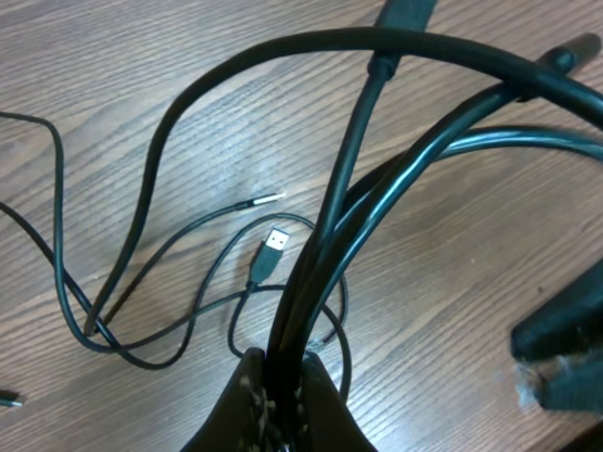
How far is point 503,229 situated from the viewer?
416mm

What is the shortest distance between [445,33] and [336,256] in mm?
393

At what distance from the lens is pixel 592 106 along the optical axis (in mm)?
78

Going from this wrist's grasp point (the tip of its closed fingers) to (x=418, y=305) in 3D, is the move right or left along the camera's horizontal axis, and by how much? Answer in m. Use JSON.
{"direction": "right", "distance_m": 0.116}

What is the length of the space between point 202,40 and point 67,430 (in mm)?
337

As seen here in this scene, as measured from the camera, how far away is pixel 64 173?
31.6 cm

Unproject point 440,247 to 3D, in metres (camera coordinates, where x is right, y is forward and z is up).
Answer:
(0.134, 0.398, -0.021)

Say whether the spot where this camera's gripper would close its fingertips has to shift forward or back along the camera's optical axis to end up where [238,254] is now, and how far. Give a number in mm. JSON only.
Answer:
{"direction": "forward", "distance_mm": 255}

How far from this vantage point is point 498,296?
414mm

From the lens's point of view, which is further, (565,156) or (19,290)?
(565,156)

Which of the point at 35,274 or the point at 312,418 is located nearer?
the point at 312,418

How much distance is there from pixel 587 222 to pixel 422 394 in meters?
0.257

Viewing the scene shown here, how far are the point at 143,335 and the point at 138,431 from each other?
0.079 metres

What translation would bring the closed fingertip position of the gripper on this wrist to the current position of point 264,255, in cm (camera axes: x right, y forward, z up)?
(-2.9, 25.6, 0.9)

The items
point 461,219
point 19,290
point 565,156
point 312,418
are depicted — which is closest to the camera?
point 312,418

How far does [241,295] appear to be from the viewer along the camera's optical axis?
350mm

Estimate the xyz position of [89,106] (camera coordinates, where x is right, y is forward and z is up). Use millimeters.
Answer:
(-170, 321, 96)

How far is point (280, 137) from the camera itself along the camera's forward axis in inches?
14.16

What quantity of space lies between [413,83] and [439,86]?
27 millimetres

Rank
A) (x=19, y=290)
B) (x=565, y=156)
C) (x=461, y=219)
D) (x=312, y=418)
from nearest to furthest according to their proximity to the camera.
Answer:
(x=312, y=418) < (x=19, y=290) < (x=461, y=219) < (x=565, y=156)

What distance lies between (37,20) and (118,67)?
0.069 meters

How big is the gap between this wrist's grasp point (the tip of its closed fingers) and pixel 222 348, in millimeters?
269

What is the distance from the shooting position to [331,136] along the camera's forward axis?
14.61 inches

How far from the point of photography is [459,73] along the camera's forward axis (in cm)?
40.4

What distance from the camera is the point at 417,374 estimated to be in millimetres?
392

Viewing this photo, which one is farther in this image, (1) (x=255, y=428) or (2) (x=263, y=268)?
(2) (x=263, y=268)

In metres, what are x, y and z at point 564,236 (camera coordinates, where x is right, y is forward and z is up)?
(0.277, 0.435, -0.011)
